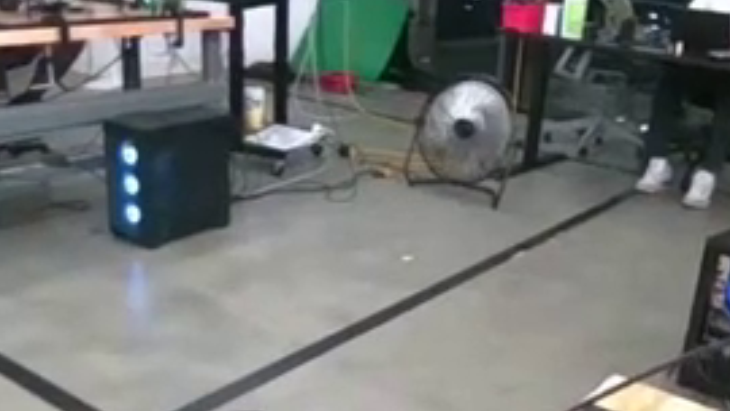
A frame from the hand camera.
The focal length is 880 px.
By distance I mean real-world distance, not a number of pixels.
- Now find how far the spot at pixel (577, 201) is from the spot at pixel (123, 185). Reply in plain English.
- 2.20 m
- distance from camera to the spot at pixel (123, 185)? Reply in plain English.
- Somewhere near 3.62 m.
- what depth is the spot at pixel (60, 377) at
Reply in plain English.
- The depth is 2.63 m.
- Camera-wise, the spot at pixel (688, 347) or the spot at pixel (439, 44), which is closer? Reply in plain English.
- I'd say the spot at pixel (688, 347).
